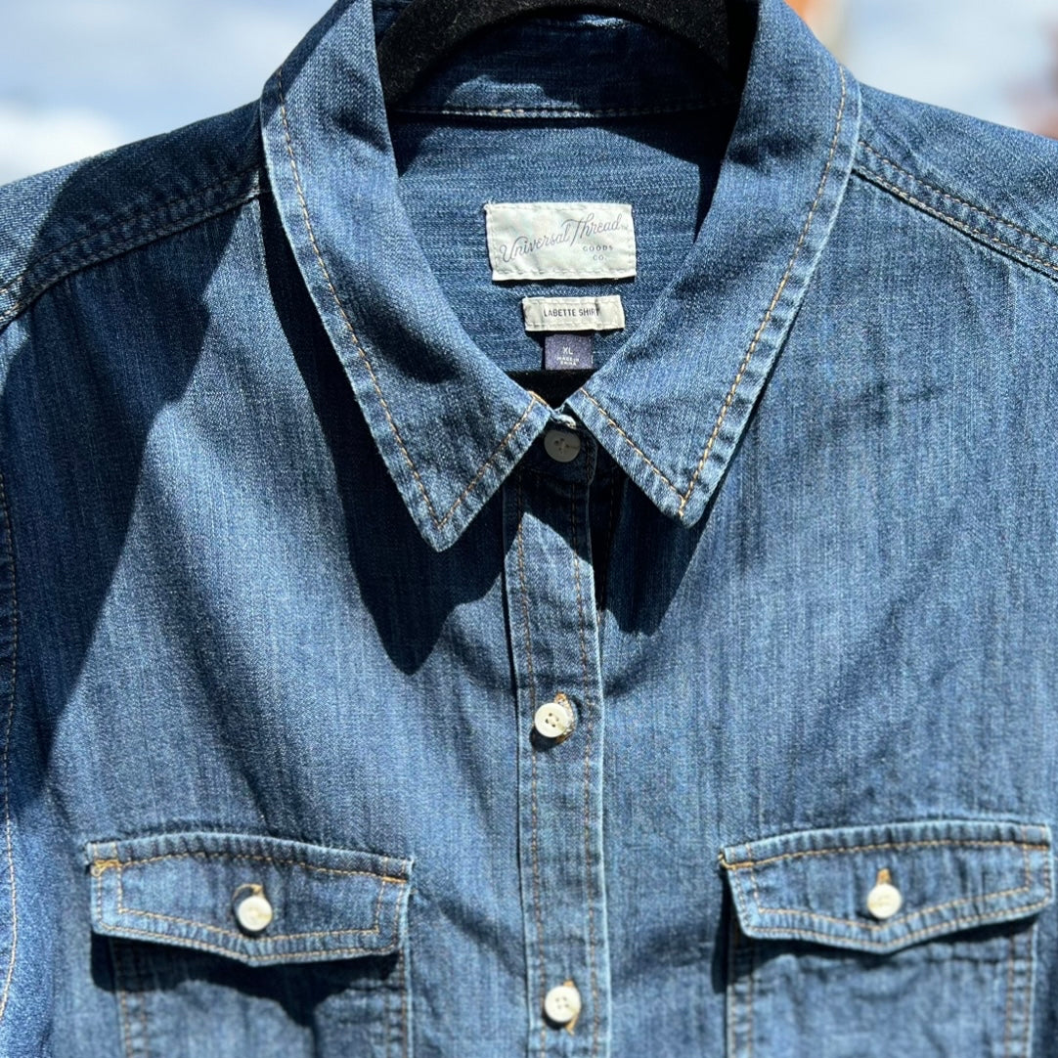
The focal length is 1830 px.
What's the overall length of the pocket flap @ (x=237, y=874)?
10.6 cm.
